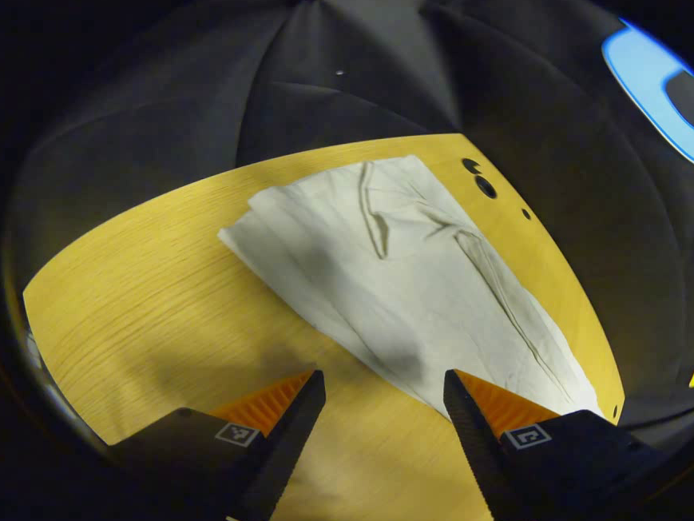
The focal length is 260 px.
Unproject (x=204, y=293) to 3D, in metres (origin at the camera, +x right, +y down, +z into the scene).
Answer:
(-0.095, 0.024, 0.149)

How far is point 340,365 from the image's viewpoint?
0.161 m

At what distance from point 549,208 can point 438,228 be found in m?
0.354

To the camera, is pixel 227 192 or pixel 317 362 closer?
pixel 317 362

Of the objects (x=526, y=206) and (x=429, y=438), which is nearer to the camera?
(x=429, y=438)

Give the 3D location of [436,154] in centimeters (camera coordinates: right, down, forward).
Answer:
(14.1, -19.9, 36.8)

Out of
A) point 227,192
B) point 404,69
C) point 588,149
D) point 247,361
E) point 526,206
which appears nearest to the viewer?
point 247,361

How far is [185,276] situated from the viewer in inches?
5.82

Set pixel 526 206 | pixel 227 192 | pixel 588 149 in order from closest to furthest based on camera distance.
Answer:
pixel 227 192, pixel 588 149, pixel 526 206

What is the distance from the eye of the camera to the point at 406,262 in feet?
0.736

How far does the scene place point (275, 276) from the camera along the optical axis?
0.567 ft

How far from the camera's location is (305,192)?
0.218 m

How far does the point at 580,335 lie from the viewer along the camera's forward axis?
1.022 feet

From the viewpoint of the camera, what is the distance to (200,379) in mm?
122

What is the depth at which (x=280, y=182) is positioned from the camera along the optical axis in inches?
8.44

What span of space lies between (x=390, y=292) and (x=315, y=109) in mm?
524

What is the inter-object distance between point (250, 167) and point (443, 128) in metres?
0.472

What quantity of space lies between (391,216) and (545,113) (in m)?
0.370

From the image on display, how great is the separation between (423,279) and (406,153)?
222mm

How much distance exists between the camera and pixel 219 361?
0.436ft

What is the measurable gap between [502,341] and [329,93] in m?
0.627

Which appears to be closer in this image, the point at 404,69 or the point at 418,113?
the point at 404,69

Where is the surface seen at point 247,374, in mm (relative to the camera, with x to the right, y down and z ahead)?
(-65, 78, 136)
